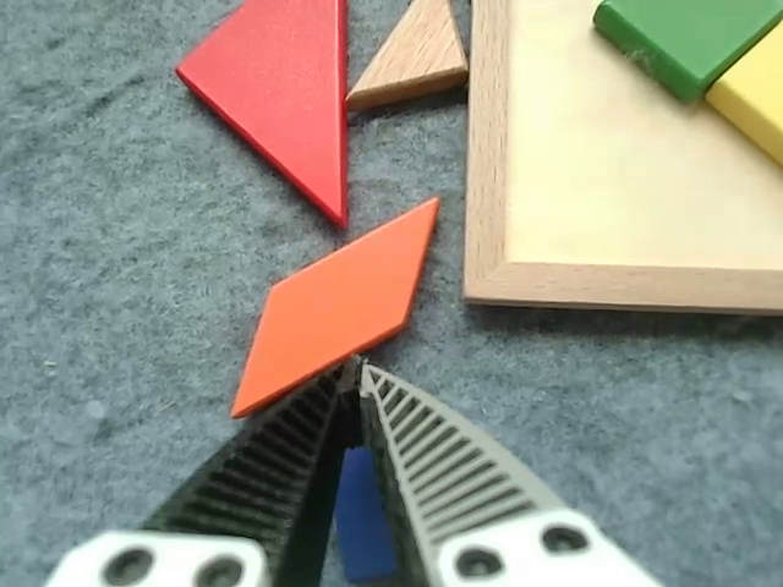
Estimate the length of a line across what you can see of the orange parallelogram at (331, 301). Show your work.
True size ≈ 2.6 cm
Endpoints: (311, 264), (359, 351)
Apparent size = √((359 - 311)² + (351 - 264)²) = 99 px
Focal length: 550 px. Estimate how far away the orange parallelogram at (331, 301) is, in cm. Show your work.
Distance = focal length · true size / apparent size = 550 · 2.6 / 99 = 14.4 cm
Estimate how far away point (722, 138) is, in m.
0.144
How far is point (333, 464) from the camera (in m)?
0.107
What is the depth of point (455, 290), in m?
0.145
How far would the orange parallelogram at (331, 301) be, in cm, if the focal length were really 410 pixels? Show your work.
Distance = focal length · true size / apparent size = 410 · 2.6 / 99 = 10.8 cm
